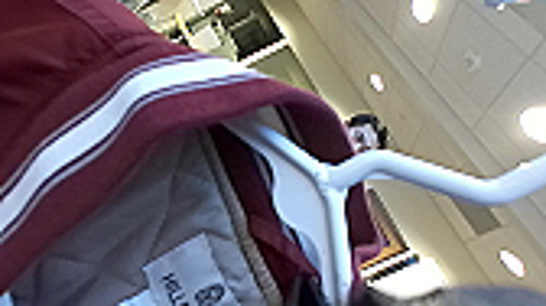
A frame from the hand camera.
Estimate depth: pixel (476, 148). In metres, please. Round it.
2.4 m.
